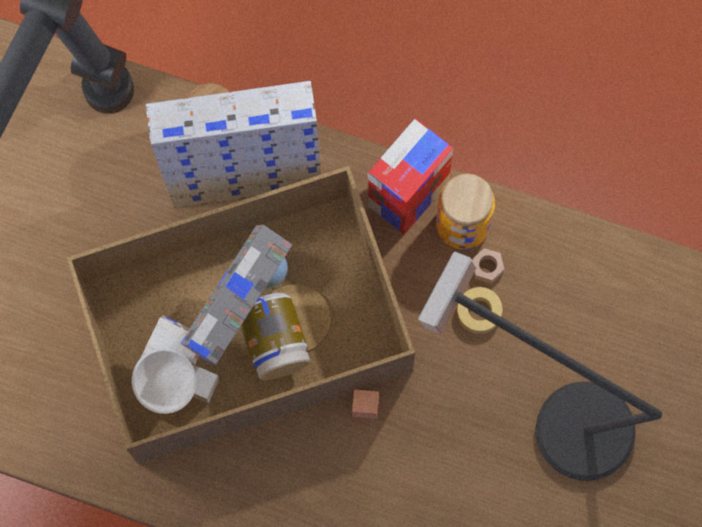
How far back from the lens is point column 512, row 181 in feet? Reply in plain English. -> The camera is separated from point column 512, row 181 by 11.0 feet.
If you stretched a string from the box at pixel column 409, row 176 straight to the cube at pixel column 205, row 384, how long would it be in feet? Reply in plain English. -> From the box at pixel column 409, row 176 to the cube at pixel column 205, row 384 it is 1.2 feet.
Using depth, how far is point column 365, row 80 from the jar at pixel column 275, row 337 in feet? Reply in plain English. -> In the real scene, point column 365, row 80 and the jar at pixel column 275, row 337 are separated by 3.4 feet, point to point.
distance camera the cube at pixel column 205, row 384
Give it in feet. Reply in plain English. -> Looking through the camera, the cube at pixel column 205, row 384 is about 8.2 feet away.
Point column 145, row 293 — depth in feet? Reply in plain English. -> The estimated depth of point column 145, row 293 from the camera is 8.5 feet.
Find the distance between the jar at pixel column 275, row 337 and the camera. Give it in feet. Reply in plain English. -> The jar at pixel column 275, row 337 sits 8.1 feet from the camera.
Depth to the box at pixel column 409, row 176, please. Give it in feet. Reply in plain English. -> The scene depth at the box at pixel column 409, row 176 is 8.1 feet.
